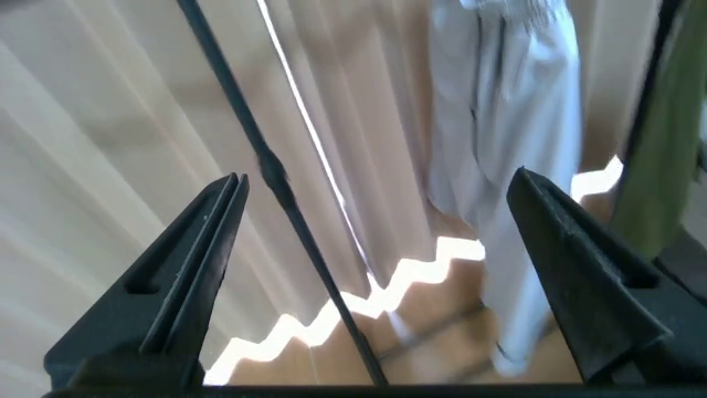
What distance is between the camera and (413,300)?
3.804 ft

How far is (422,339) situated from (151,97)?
935 millimetres

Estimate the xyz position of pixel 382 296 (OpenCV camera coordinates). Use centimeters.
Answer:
(10.4, 31.0, 113.2)

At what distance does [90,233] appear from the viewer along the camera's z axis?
72.8 cm

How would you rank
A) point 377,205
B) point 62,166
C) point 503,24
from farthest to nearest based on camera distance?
point 377,205
point 62,166
point 503,24

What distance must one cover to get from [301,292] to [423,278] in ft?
1.321

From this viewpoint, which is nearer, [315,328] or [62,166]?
[62,166]

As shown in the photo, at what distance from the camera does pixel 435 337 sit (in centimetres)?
106.1

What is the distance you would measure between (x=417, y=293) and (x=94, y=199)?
36.23 inches

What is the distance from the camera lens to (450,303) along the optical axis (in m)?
1.122

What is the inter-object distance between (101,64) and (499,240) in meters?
0.737

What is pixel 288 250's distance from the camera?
912 mm

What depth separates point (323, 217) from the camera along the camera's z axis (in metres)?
0.877

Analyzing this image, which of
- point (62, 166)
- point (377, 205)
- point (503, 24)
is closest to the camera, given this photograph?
point (503, 24)

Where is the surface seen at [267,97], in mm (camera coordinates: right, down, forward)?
(-153, -189, 665)

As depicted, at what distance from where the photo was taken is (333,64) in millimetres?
662

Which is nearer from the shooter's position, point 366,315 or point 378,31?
point 378,31

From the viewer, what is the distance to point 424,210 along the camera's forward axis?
3.220 ft

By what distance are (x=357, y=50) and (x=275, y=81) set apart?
161mm

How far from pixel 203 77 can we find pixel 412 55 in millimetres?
399

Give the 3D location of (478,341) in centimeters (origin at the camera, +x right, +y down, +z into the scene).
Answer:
(37.2, 41.0, 102.1)

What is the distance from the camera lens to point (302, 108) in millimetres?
691

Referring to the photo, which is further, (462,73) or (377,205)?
(377,205)
